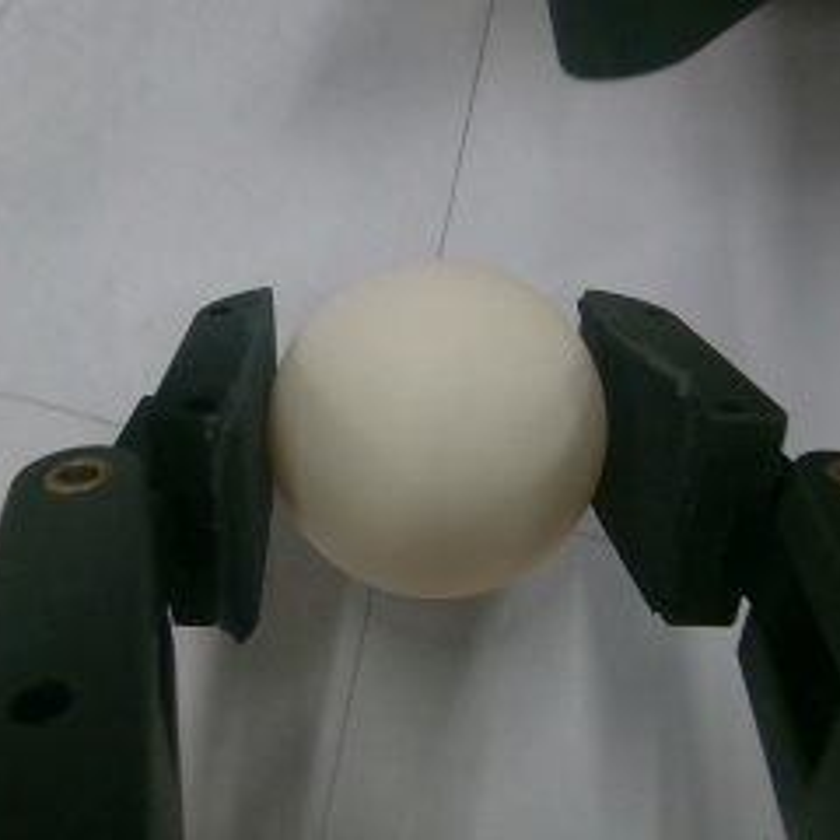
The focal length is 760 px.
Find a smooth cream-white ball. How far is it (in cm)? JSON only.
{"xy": [435, 400], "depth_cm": 7.3}
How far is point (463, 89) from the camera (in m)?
0.155
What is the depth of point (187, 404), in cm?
7.4
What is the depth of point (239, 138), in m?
0.142
